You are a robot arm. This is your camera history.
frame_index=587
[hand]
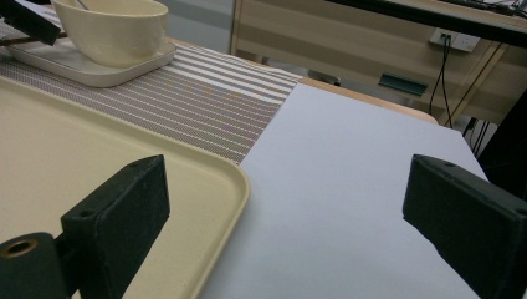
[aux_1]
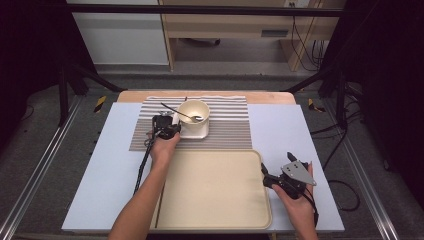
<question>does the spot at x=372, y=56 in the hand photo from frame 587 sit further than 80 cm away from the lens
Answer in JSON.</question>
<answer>{"value": true}</answer>
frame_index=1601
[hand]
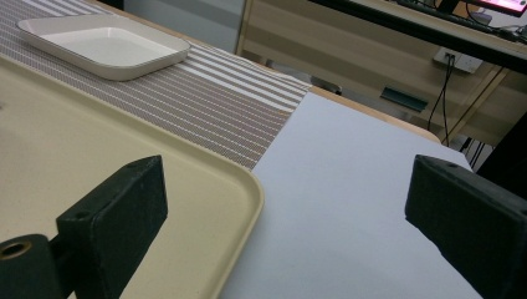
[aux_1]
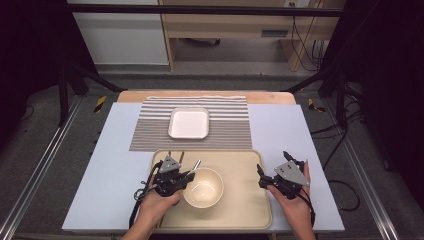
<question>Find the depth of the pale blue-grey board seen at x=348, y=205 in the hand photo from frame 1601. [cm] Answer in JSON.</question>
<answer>{"value_cm": 22.3}</answer>
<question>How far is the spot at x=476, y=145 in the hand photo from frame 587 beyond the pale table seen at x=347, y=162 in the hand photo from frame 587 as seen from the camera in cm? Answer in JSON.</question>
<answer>{"value_cm": 116.6}</answer>
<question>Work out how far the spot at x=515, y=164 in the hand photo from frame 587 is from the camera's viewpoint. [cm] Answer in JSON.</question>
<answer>{"value_cm": 100.8}</answer>
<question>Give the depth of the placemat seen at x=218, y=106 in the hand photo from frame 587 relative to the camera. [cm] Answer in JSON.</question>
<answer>{"value_cm": 29.7}</answer>
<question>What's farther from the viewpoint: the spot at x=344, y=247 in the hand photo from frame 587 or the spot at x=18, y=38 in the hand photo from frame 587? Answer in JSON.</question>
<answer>{"value": "spot at x=18, y=38 in the hand photo from frame 587"}</answer>
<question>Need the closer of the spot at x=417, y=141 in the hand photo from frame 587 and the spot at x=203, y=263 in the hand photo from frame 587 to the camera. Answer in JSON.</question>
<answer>{"value": "spot at x=203, y=263 in the hand photo from frame 587"}</answer>
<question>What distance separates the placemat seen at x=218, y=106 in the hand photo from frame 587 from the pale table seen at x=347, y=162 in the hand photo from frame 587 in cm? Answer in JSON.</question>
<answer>{"value_cm": 14.8}</answer>
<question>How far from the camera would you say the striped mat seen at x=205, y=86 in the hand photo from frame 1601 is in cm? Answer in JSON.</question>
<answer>{"value_cm": 32.8}</answer>
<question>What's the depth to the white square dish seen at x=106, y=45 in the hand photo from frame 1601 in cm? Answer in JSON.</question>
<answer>{"value_cm": 34.6}</answer>
